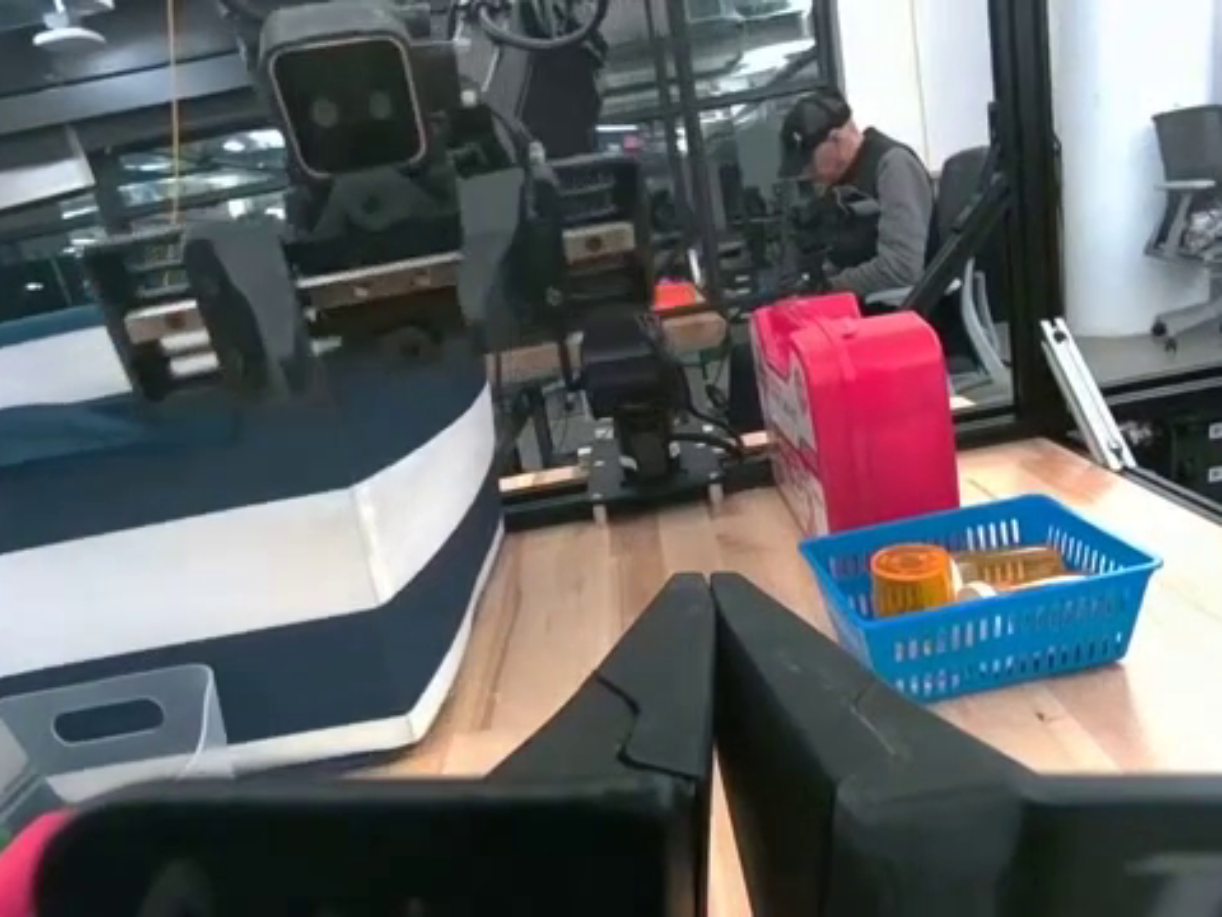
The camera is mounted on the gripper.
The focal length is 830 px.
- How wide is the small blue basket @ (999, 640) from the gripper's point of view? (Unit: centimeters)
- Looks like 15.8 cm.
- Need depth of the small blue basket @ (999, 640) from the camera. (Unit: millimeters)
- I'd estimate 398 mm.
